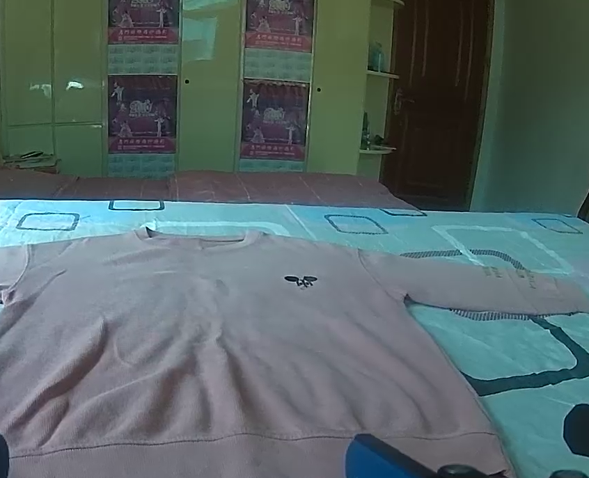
- How far apart are the spot at pixel x=11, y=37 and the spot at pixel x=175, y=4 in real space, point to point? Reply in plain English.
- From the spot at pixel x=11, y=37 to the spot at pixel x=175, y=4 it is 0.94 m.
- What distance separates the spot at pixel x=11, y=37 from the camera? Reply in plain English.
- In camera coordinates, the spot at pixel x=11, y=37 has a depth of 2.46 m.
- What distance is there between the spot at pixel x=326, y=203 and the spot at pixel x=551, y=446? Reply in plain English.
- Taking depth into account, the spot at pixel x=326, y=203 and the spot at pixel x=551, y=446 are 1.63 m apart.
- What margin of depth does the spot at pixel x=399, y=110 have over the spot at pixel x=551, y=446? Reply in plain English.
- The front-to-back separation from the spot at pixel x=551, y=446 back to the spot at pixel x=399, y=110 is 3.23 m.
- What is the depth value of the spot at pixel x=175, y=4? Reply in plain English.
- Along the camera's viewing axis, the spot at pixel x=175, y=4 is 2.65 m out.
- So which is further, the spot at pixel x=524, y=223 or the spot at pixel x=326, y=203? Reply in plain English.
- Between the spot at pixel x=326, y=203 and the spot at pixel x=524, y=223, the one that lies farther from the camera is the spot at pixel x=326, y=203.
- Does the spot at pixel x=45, y=175 fall at a range of less than 4 m from the camera? True or false?
- True.
